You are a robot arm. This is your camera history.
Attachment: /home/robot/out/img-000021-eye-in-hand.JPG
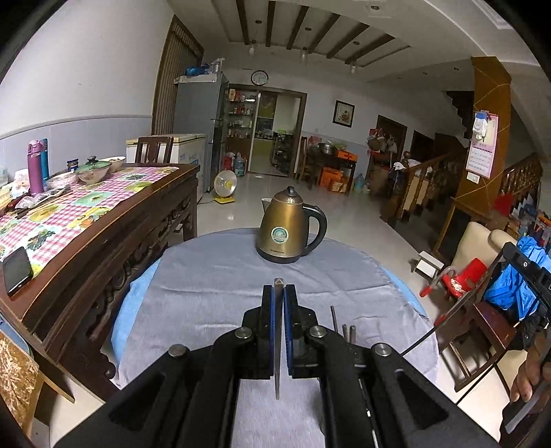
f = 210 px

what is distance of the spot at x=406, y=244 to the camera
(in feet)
8.2 feet
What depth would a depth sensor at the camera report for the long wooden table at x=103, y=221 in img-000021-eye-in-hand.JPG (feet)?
1.1 feet
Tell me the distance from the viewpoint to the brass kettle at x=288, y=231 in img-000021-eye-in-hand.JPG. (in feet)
2.1 feet
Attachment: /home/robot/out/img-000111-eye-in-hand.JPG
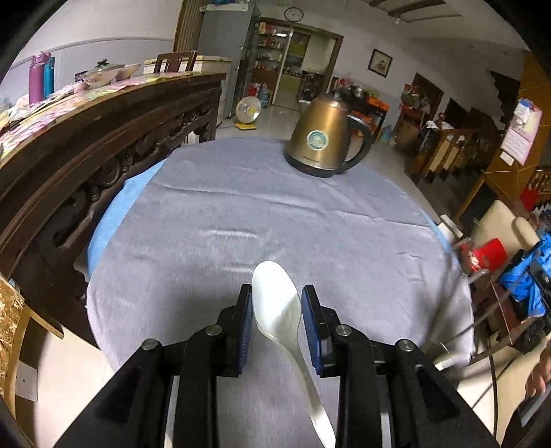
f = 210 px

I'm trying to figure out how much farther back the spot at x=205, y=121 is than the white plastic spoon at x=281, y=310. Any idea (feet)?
2.0 feet
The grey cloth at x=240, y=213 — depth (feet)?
1.2 feet
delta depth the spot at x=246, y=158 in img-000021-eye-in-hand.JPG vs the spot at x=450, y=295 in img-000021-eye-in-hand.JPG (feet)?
10.2 feet
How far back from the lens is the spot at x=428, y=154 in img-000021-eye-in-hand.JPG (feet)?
14.7 feet
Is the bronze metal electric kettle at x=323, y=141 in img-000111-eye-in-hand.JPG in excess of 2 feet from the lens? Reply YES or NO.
NO
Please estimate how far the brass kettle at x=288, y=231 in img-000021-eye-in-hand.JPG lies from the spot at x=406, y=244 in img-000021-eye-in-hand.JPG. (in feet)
8.3 feet
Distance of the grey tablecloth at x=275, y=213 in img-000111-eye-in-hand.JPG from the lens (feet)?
1.3 feet
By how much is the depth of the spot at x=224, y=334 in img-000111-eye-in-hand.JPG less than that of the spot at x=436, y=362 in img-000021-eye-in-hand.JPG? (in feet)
0.9 feet
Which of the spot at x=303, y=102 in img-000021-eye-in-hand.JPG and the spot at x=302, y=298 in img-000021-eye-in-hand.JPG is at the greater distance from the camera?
the spot at x=303, y=102 in img-000021-eye-in-hand.JPG
